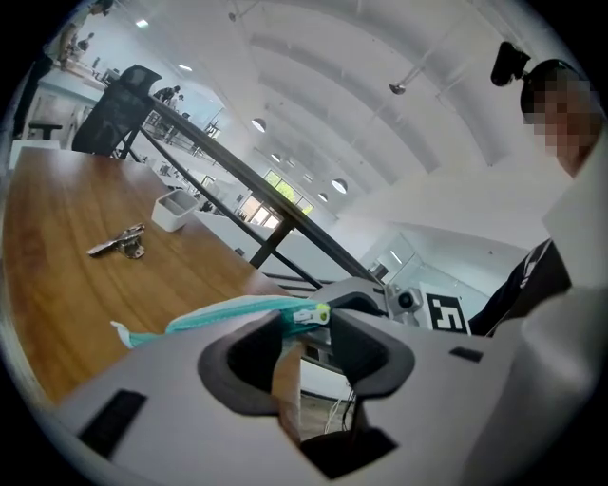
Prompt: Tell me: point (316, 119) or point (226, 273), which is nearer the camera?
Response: Point (226, 273).

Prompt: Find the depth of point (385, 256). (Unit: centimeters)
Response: 366cm.

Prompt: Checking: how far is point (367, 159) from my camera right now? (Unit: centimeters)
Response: 375cm.

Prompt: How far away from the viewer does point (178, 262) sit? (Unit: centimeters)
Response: 29cm.

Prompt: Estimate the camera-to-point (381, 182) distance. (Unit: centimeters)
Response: 415cm.

